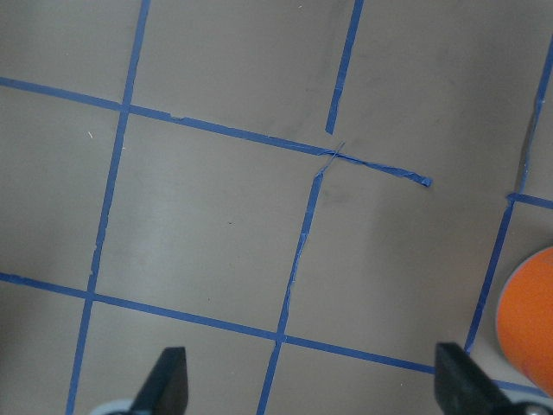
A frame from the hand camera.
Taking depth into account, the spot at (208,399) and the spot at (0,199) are 364 millimeters apart.
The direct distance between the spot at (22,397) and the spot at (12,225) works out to 229 millimeters.
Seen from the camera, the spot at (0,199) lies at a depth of 494 millimeters.
